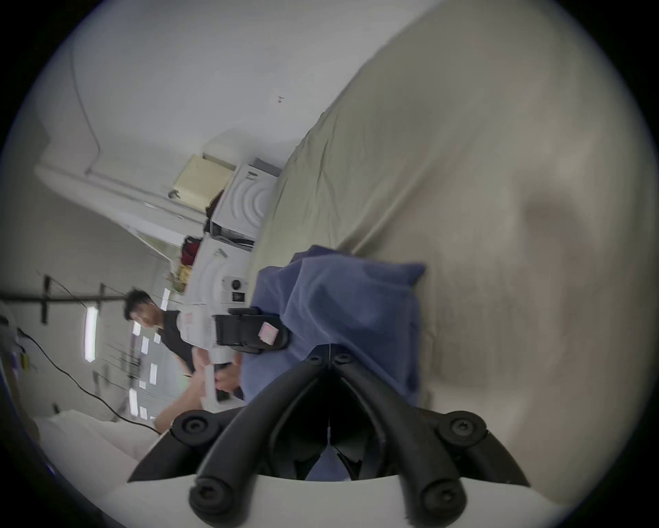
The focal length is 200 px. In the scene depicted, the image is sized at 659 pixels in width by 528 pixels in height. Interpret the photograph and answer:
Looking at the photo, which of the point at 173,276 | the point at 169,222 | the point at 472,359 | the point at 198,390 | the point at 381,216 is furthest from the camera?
the point at 169,222

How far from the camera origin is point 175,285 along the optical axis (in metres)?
1.116

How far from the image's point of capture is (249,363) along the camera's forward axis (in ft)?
0.647

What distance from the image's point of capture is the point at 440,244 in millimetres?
120

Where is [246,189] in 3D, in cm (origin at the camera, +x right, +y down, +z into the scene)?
(-61.1, -55.3, 128.7)

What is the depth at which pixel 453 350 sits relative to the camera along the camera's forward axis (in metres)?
0.093

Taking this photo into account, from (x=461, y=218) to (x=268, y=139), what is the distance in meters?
1.496

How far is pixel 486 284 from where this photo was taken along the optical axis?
8.7cm

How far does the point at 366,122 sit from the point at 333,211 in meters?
0.181

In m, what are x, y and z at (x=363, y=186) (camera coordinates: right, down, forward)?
(0.042, -0.098, 0.230)

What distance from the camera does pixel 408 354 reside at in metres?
0.109

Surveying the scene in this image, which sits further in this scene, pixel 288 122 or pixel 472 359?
pixel 288 122

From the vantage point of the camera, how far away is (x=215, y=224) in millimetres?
1167

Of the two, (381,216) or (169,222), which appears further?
(169,222)

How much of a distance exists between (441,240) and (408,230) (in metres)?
0.033

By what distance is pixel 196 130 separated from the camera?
1.081m

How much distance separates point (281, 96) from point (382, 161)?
1.117 metres

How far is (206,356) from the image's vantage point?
9.02 inches

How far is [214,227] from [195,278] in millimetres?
372

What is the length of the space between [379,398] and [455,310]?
0.075 metres

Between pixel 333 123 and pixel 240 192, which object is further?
pixel 240 192

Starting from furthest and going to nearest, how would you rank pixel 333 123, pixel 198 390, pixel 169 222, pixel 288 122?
pixel 169 222 → pixel 288 122 → pixel 333 123 → pixel 198 390

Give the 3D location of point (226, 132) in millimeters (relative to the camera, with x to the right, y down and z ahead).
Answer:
(-792, -1008, 1126)
